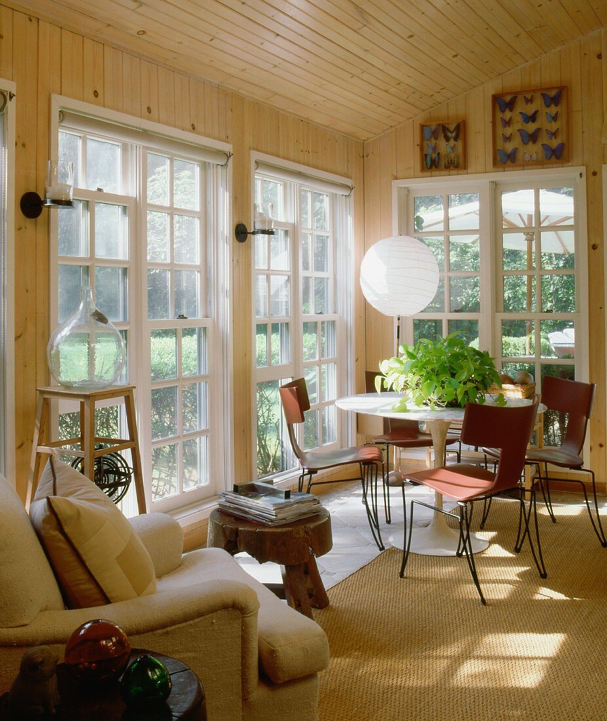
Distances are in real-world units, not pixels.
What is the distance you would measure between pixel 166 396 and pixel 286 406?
69 cm

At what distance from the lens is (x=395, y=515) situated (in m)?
4.62

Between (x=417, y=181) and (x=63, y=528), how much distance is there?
14.8ft

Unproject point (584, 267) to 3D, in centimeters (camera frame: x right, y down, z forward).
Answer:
(204, -68, 515)

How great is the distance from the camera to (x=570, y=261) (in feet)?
17.3

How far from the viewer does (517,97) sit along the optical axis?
527 cm

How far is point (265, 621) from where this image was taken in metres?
1.98

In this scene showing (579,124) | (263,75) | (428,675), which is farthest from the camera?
(579,124)

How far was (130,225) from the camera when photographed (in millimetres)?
3686

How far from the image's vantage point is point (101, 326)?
3.00 metres

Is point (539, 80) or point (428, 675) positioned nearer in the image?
point (428, 675)

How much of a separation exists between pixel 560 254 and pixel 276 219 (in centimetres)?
215

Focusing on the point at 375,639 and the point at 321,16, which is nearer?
the point at 375,639

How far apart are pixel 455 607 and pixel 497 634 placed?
0.95 ft

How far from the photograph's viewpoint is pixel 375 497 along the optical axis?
4.31 meters

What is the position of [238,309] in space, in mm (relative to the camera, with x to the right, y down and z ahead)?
(-398, -317, 4379)

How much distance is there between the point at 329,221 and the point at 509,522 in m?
2.61

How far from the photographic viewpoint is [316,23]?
389 cm

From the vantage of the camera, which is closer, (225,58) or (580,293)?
(225,58)

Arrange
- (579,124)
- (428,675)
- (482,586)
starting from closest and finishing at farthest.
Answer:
(428,675), (482,586), (579,124)

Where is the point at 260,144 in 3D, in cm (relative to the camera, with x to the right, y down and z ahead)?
(-28, -139, 456)

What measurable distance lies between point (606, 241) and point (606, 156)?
1.95ft

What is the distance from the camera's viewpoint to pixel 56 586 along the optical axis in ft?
5.63
